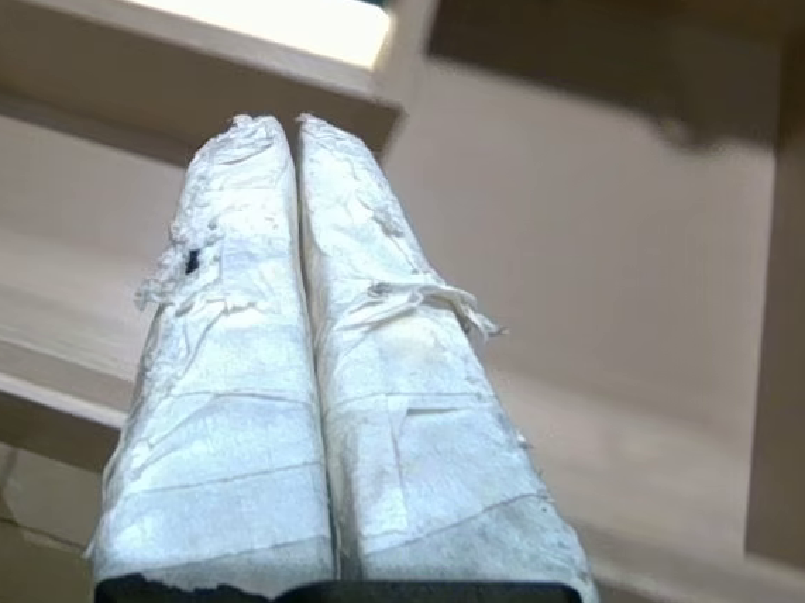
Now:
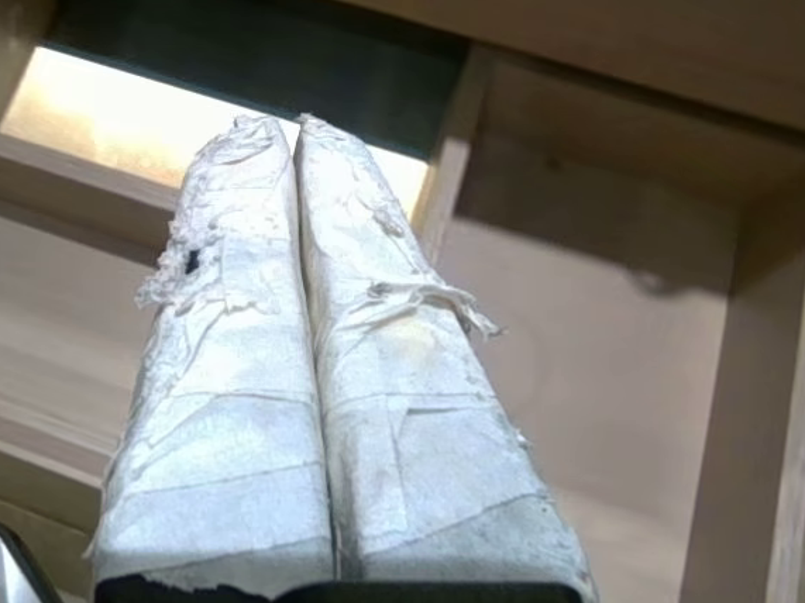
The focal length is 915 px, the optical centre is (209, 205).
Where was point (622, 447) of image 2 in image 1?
[656, 339]
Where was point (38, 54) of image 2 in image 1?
out of view
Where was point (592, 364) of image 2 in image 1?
[611, 235]
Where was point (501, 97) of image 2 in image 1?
out of view
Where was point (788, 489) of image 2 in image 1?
out of view
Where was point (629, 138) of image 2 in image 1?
out of view
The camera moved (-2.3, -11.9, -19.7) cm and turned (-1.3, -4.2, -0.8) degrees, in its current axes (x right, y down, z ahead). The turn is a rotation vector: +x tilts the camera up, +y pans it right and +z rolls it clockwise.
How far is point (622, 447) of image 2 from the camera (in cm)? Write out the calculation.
Same point in image 1: (656, 339)
Lens distortion: small
With the camera's turn undone = (656, 339) rotated by (1.3, 4.2, 0.8) degrees = (739, 330)
Parallax in x = 739 - 622 = 117 px
Pixels from centre = 739 - 209 = 530 px
Depth = (focal length × move right - pixels from centre × move ahead) / parallax = (915 × (-2.3) - 530 × (-19.7)) / 117 = (-2104.5 - (-10441)) / 117 = 8336.5 / 117 = 71.3 cm
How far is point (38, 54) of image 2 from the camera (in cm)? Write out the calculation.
Same point in image 1: out of view, so can't triangulate
Estimated depth ≈ 88.7 cm
